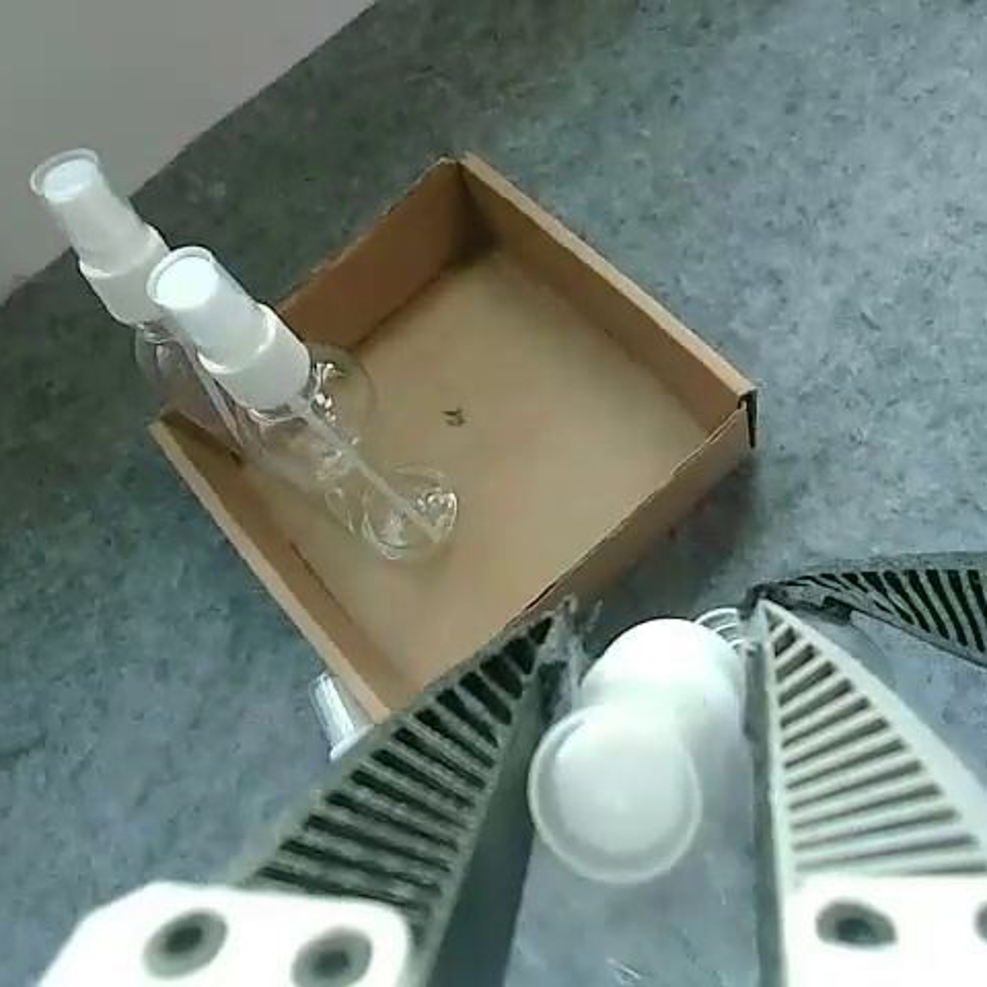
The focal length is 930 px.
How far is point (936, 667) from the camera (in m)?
0.281
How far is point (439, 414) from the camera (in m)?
0.347
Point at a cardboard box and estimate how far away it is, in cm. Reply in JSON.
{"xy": [578, 420], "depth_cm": 33.4}
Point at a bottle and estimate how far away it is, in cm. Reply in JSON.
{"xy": [268, 371], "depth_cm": 28.0}
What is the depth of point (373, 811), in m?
0.093
